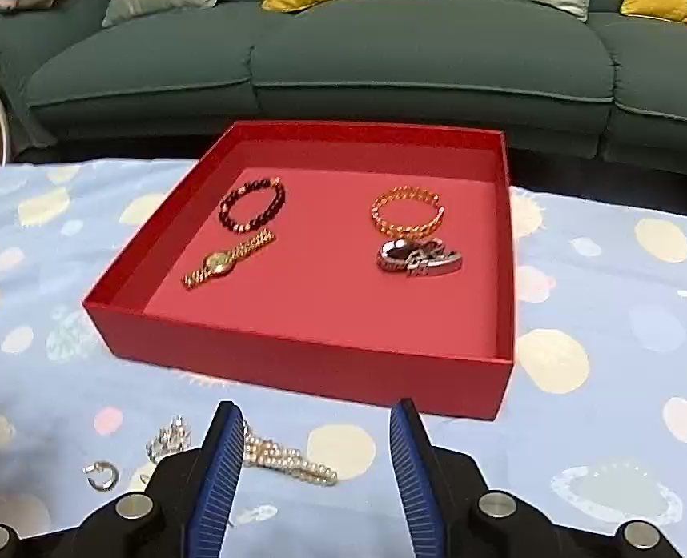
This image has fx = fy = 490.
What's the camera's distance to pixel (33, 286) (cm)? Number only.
35.8
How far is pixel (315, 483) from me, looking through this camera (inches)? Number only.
8.9
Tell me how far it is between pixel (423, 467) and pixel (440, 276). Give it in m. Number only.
0.245
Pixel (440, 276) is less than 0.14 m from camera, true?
No.
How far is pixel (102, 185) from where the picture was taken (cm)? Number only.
46.7
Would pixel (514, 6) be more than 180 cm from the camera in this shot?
No.
